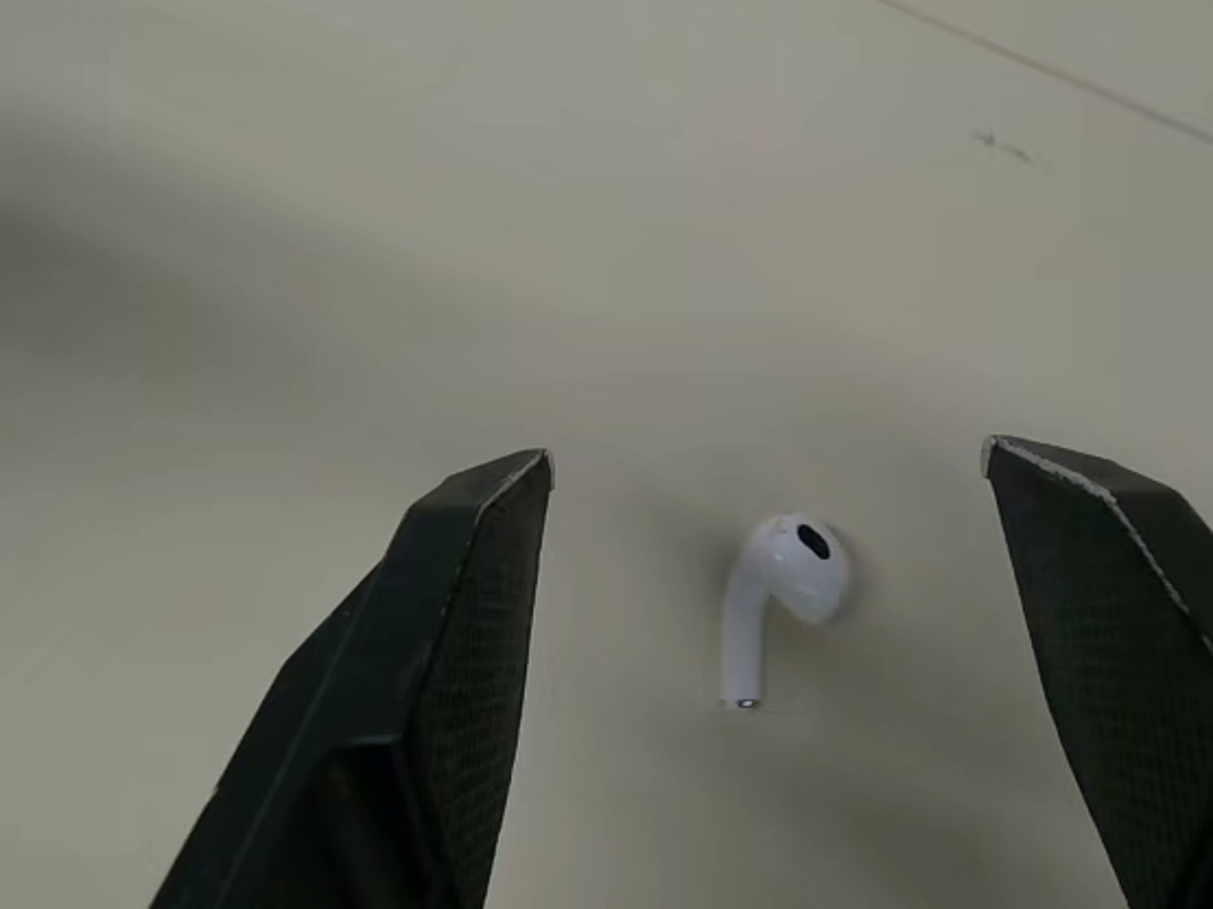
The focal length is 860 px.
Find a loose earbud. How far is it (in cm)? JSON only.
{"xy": [785, 584], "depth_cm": 12.7}
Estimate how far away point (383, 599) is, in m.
0.067
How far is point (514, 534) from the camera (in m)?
0.084
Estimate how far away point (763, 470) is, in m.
0.141
